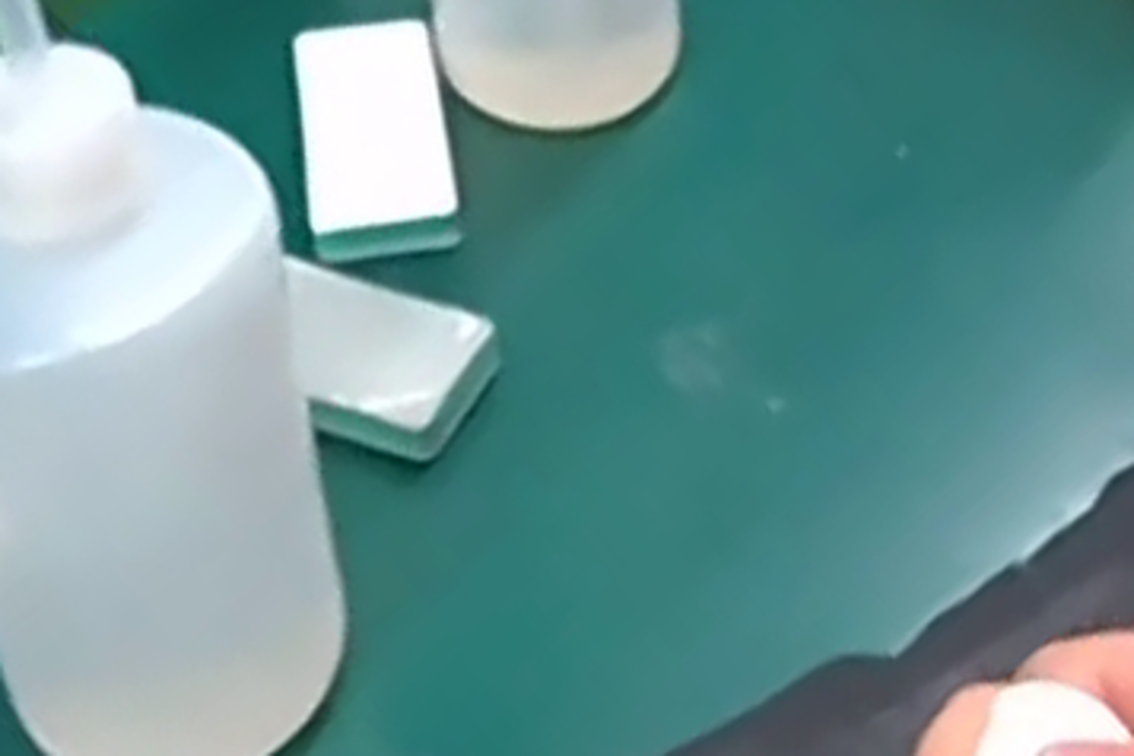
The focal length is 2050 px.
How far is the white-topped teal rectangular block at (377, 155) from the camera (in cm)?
61.4
